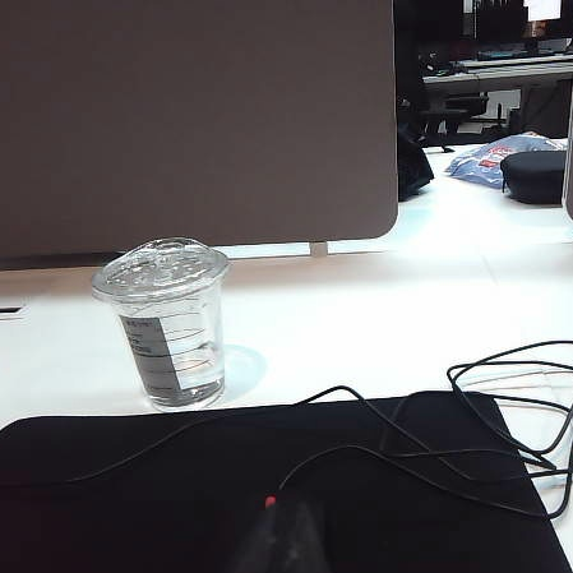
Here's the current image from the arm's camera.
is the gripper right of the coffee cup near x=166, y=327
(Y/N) Y
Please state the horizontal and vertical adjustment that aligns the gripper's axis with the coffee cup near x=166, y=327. Left by 4.7 inches and down by 5.6 inches
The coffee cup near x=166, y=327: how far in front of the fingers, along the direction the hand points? About 10.7 inches
